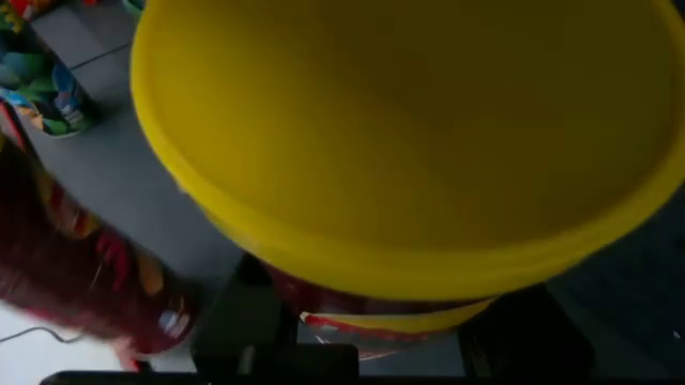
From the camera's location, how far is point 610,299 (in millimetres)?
266

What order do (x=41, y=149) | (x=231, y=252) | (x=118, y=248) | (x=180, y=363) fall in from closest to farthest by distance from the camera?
(x=118, y=248) < (x=180, y=363) < (x=231, y=252) < (x=41, y=149)

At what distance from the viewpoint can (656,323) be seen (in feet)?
0.81

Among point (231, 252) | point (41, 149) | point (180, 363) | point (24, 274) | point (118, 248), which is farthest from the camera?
point (41, 149)

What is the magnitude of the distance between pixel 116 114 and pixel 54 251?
33.0 cm

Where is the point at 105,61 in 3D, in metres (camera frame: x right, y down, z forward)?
(-0.337, -0.188, 0.502)

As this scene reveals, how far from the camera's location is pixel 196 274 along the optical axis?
1.007 ft

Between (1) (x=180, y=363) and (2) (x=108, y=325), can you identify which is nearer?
(2) (x=108, y=325)

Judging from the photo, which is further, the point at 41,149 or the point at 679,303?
the point at 41,149

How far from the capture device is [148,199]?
355mm

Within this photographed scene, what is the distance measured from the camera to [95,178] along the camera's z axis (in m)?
0.37

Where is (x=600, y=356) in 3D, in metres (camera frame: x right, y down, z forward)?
(0.199, 0.126, 0.264)

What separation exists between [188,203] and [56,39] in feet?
1.41

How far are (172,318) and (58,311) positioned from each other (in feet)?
0.24

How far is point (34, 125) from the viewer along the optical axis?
0.42m

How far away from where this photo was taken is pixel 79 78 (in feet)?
1.57

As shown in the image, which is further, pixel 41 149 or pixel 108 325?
pixel 41 149

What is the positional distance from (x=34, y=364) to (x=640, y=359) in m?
0.49

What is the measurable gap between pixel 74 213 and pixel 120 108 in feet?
1.05

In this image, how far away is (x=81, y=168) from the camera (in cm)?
38.1

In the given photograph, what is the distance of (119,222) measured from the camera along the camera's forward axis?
339 mm

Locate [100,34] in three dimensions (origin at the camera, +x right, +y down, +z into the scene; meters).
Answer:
(-0.375, -0.247, 0.547)

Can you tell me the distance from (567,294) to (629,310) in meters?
0.04
